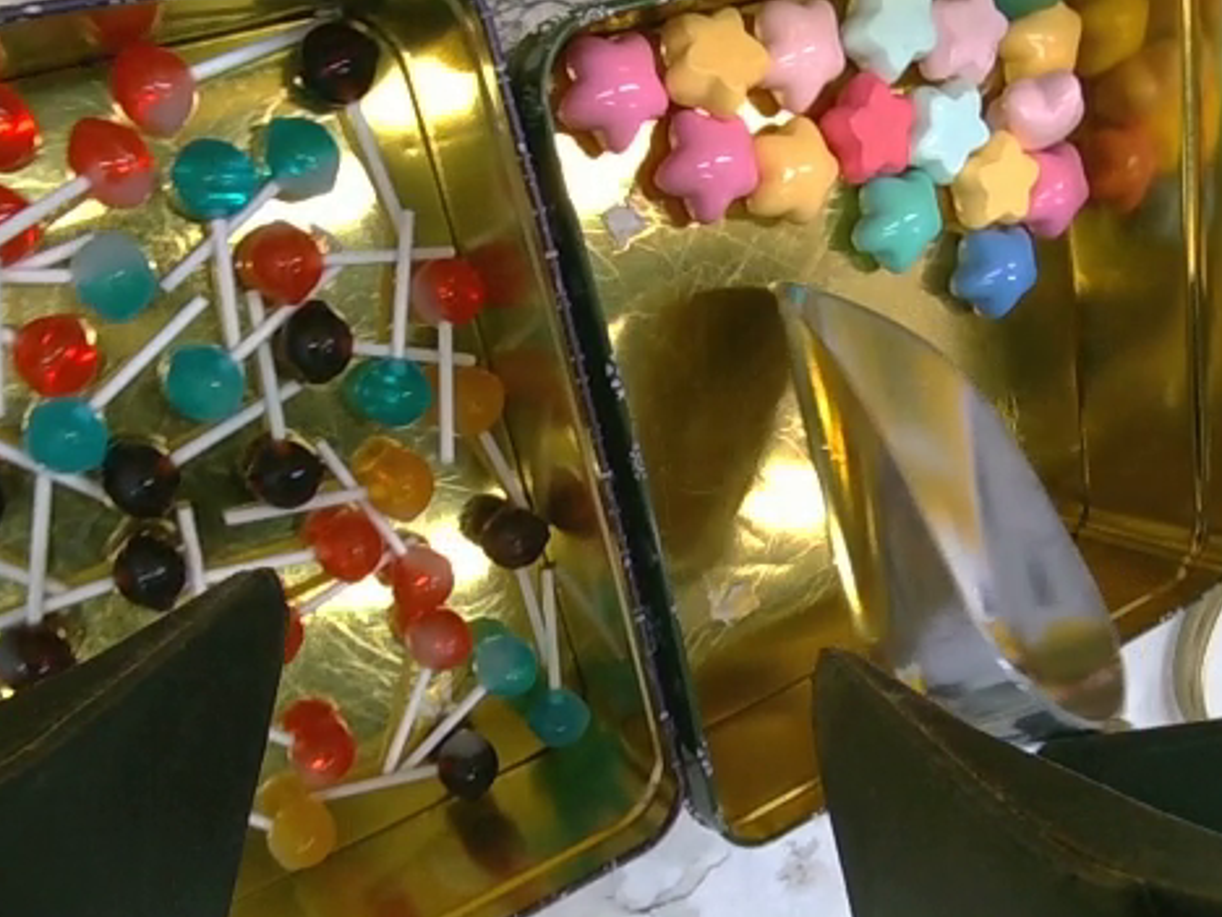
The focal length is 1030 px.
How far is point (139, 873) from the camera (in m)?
0.105
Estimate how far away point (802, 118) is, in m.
0.231
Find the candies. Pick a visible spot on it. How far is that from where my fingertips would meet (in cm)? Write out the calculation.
Where the fingertips would meet: pixel (540, 675), depth ≈ 14.9 cm
Candies: pixel (862, 116), depth ≈ 23.1 cm
Forward = object depth - fingertip depth = 23.1 - 14.9 = 8.2 cm
Right of the fingertips ≈ 7.0 cm
Down from the fingertips ≈ -11.6 cm
Total distance = √(forward² + right² + down²) = √(8.2² + 7.0² + (-11.6)²) = 15.8 cm
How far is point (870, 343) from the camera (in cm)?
21.5
